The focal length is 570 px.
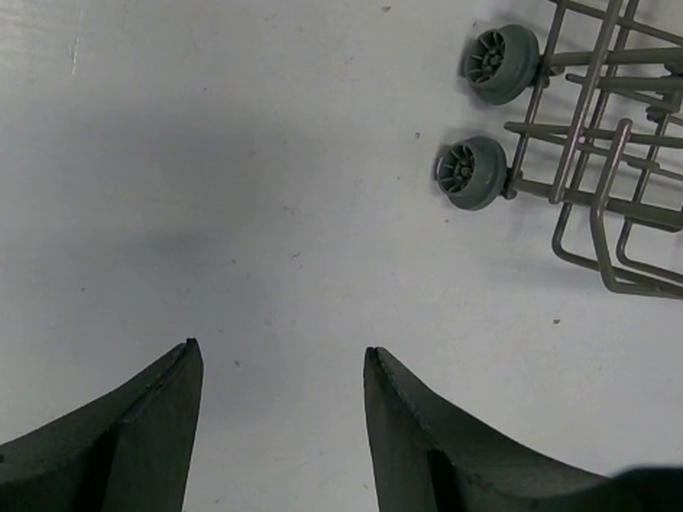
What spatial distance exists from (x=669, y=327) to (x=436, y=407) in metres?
0.423

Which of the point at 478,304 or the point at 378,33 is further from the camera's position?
the point at 478,304

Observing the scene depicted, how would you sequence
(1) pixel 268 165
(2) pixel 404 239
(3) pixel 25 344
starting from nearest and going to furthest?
(3) pixel 25 344, (1) pixel 268 165, (2) pixel 404 239

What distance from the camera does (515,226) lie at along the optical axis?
33.7cm

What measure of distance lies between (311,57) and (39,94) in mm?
111

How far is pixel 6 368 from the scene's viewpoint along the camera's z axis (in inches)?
8.42

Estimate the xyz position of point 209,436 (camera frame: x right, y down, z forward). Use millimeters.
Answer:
(-65, 88, 268)

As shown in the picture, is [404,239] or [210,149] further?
[404,239]

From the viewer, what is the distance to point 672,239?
16.43 inches

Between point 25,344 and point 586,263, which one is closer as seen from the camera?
point 25,344

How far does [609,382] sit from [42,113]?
16.23 inches

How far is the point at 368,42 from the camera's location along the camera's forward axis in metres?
0.259

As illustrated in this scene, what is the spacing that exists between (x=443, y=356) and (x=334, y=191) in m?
0.127

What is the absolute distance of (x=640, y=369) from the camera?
1.462 feet

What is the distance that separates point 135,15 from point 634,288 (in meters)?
0.227

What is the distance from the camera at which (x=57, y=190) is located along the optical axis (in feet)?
0.685

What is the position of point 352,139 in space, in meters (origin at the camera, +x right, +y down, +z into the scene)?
(0.005, -0.054, 0.268)

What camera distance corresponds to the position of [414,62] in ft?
0.900

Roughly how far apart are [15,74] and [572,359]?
0.368m

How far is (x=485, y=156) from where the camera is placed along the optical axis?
27.2 cm

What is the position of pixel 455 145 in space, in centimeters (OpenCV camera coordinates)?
(5.5, -5.4, 28.4)

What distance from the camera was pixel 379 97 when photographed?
27.0 cm

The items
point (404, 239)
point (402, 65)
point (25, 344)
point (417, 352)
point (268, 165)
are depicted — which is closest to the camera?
point (25, 344)
